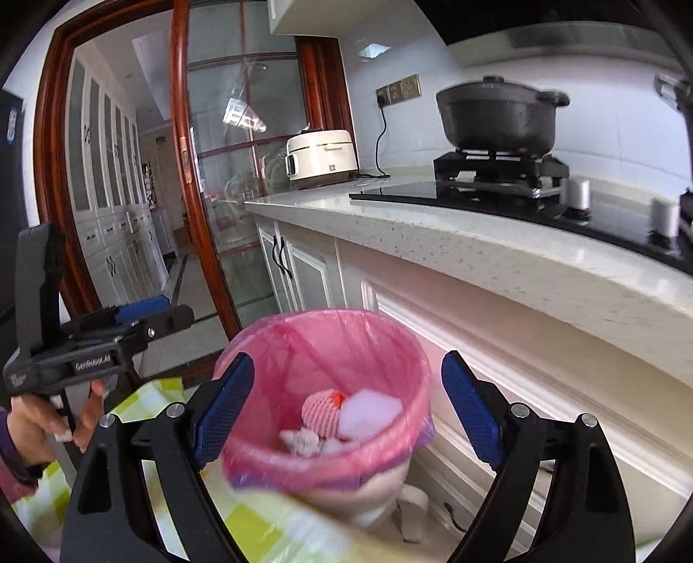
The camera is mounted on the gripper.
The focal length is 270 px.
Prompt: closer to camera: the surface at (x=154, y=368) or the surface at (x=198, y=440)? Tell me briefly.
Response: Should be the surface at (x=198, y=440).

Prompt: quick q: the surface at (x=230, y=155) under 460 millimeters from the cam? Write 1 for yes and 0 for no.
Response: 0

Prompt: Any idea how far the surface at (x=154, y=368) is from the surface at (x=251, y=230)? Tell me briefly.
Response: Around 1116 millimeters.

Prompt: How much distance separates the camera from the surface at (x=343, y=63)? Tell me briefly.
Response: Approximately 1020 millimeters.

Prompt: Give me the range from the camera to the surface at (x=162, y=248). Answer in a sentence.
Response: That's 3752 millimeters.

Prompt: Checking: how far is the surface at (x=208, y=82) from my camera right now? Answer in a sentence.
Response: I'd estimate 866 millimeters.

